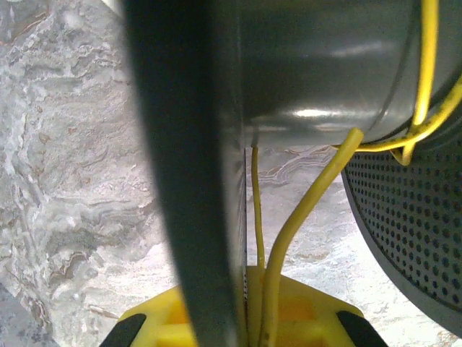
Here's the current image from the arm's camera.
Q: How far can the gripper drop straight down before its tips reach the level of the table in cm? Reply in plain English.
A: I'd estimate 21.0 centimetres.
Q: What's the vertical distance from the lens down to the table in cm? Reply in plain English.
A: It's 29.0 centimetres up.
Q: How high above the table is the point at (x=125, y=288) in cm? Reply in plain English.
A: It's 0.0 centimetres up.
